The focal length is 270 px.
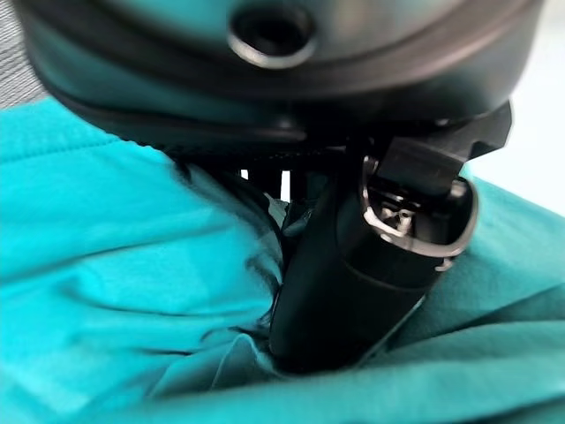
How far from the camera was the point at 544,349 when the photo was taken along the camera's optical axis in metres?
0.066

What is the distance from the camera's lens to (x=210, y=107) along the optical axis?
52 mm

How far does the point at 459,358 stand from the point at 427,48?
0.073 meters

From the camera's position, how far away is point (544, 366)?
0.205 ft

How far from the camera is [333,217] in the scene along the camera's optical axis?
66 mm

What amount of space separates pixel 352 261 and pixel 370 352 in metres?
0.037

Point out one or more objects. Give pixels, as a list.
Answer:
- teal garment (105, 283)

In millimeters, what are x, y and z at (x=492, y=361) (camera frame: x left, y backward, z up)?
(-48, -65, -34)

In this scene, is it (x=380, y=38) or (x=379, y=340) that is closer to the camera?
(x=380, y=38)

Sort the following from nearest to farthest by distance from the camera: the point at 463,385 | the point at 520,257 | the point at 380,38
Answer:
the point at 380,38, the point at 463,385, the point at 520,257

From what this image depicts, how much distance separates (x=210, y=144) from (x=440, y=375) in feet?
0.262

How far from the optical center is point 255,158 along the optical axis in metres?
0.081

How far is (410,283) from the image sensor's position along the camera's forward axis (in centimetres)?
6.3

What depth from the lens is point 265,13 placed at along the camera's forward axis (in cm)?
3.9

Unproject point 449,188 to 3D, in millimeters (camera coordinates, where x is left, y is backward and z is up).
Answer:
(-37, -64, 8)

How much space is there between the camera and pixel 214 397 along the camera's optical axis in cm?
7.4

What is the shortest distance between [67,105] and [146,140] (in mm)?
17
